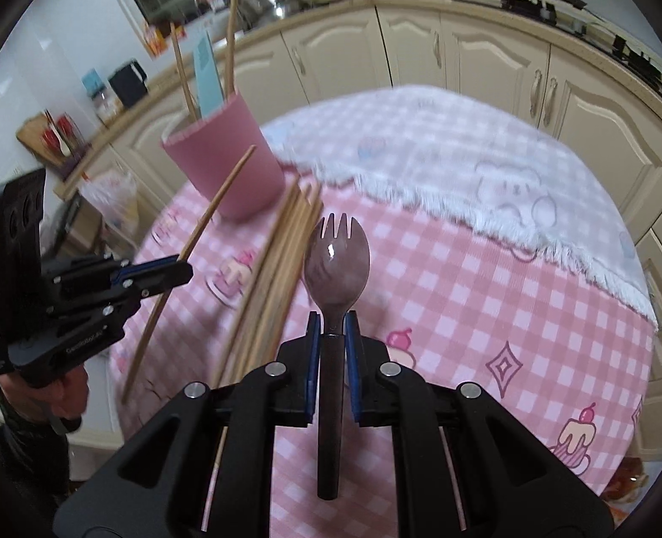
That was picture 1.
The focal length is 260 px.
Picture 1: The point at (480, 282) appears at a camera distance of 155 mm.
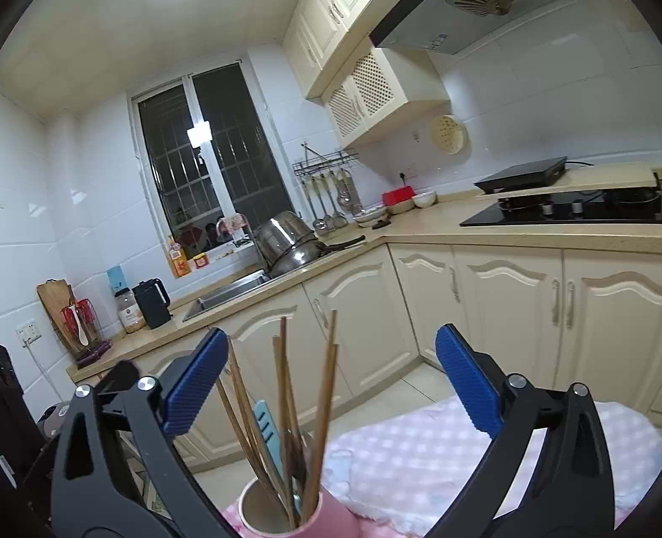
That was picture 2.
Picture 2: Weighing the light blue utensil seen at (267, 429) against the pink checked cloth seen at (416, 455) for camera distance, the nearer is the light blue utensil.
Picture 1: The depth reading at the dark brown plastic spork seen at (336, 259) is 121 mm.
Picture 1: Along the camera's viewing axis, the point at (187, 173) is 195 mm out.
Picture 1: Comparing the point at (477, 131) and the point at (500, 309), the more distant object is the point at (477, 131).
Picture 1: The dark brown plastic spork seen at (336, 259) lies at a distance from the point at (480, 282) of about 104 mm.
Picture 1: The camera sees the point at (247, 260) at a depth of 220 mm.
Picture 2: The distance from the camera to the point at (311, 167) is 1590 mm.
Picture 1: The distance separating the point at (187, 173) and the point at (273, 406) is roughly 209 mm.
